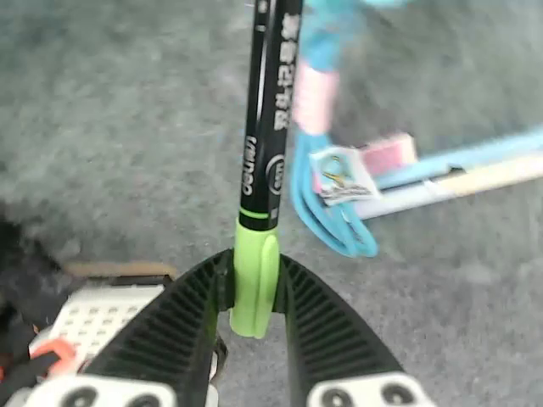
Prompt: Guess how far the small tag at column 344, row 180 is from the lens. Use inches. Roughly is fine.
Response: Estimated at 8 inches.

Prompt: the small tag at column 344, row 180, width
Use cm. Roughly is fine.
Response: 3 centimetres or so.

